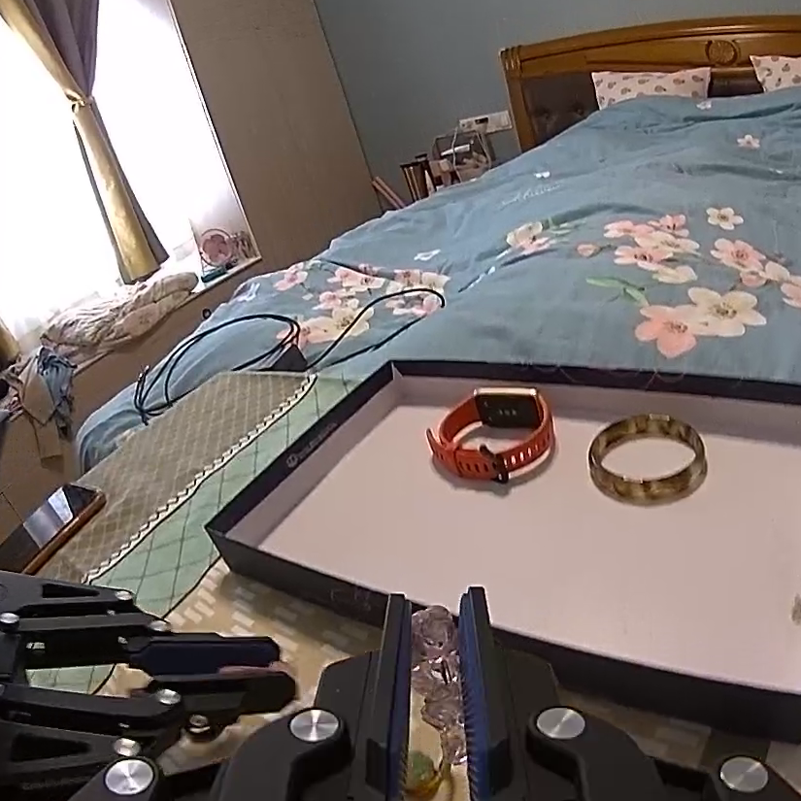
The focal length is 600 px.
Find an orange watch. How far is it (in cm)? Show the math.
Pixel: (500, 409)
Edges: (448, 469), (544, 399)
Apparent size = √((544 - 448)² + (469 - 399)²) = 119 px
Actual size ≈ 6.9 cm
Depth = focal length × actual size / apparent size = 600 × 6.9 / 119 = 34.8 cm
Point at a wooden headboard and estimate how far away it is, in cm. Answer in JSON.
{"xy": [549, 111], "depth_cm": 202.5}
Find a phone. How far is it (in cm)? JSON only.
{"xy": [68, 510], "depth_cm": 42.5}
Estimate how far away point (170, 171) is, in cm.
230.6
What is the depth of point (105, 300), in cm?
216.5
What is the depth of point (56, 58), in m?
1.703
